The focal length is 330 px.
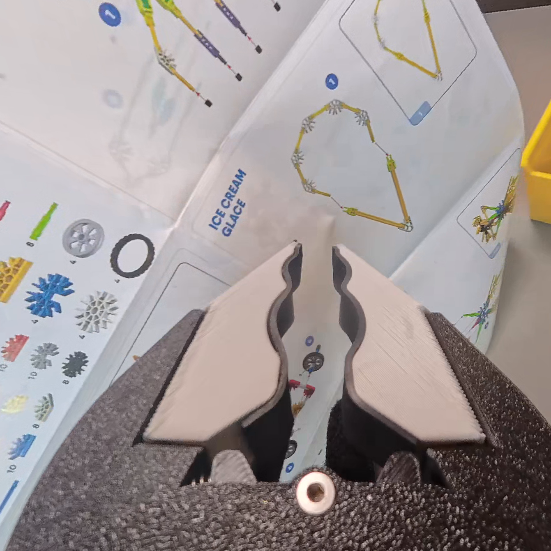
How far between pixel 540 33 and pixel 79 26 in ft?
1.626

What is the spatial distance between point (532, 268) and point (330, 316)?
24.2 cm

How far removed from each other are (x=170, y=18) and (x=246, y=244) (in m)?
0.090

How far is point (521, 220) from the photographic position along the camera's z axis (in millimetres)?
307

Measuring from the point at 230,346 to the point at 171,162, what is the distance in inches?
3.75

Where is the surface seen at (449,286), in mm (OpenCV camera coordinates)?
(124, 8, 218)

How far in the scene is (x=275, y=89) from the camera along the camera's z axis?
0.486 feet

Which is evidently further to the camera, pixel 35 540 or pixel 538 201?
pixel 538 201

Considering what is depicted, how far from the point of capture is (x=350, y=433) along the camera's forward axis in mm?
74

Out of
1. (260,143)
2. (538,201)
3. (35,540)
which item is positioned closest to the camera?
(35,540)

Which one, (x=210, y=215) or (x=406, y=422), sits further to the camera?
(x=210, y=215)

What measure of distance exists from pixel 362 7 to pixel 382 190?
0.081 metres

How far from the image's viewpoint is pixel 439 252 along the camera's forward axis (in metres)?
0.205

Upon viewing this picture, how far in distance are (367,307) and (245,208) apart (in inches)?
3.23

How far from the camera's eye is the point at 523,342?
271 millimetres

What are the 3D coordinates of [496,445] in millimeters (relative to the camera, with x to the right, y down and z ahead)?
(42, 32, 57)

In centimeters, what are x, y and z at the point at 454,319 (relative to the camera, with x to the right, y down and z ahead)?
(13.9, 3.4, 23.7)

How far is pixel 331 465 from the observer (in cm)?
24.7

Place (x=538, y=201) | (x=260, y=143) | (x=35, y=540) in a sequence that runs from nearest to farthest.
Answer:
(x=35, y=540)
(x=260, y=143)
(x=538, y=201)

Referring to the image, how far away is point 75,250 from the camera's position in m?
0.147

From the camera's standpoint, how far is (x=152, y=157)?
0.146 meters

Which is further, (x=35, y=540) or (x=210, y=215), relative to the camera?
(x=210, y=215)

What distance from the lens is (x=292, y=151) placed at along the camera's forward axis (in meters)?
0.153
